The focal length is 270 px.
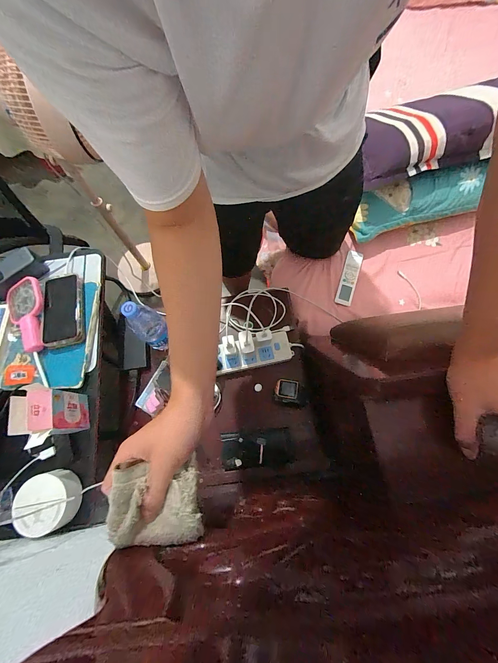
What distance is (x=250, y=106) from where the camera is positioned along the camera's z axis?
0.264 m

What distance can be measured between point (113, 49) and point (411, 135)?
795mm

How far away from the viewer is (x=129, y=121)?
22.0 centimetres

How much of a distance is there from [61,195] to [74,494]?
1783mm

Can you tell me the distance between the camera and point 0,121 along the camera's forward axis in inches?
54.40

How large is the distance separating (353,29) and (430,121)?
67.7 cm

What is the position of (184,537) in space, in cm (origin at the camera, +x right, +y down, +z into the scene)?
(-6.2, 19.9, 26.0)

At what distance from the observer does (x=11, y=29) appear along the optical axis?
6.38 inches

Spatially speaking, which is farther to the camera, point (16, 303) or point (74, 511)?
point (16, 303)

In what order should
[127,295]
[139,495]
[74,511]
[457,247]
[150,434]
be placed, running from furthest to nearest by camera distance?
1. [127,295]
2. [457,247]
3. [74,511]
4. [150,434]
5. [139,495]

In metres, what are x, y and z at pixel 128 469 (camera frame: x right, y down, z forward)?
(-0.117, 0.134, 0.261)

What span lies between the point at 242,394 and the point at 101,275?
0.433 m

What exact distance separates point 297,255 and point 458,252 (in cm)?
49.2

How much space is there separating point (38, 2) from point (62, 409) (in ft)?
1.599

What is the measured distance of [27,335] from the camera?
0.550 metres

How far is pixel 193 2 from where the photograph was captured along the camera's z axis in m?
0.170

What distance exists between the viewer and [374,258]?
2.793ft

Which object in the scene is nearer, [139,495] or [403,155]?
[139,495]

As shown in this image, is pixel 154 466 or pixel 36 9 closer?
pixel 36 9

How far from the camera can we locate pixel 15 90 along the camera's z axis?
1.882 ft

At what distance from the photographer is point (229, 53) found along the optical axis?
0.665 ft

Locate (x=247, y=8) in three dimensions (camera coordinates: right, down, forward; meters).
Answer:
(-0.001, -0.216, 0.180)

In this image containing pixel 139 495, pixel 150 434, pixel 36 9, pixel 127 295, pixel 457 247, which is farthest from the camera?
pixel 127 295
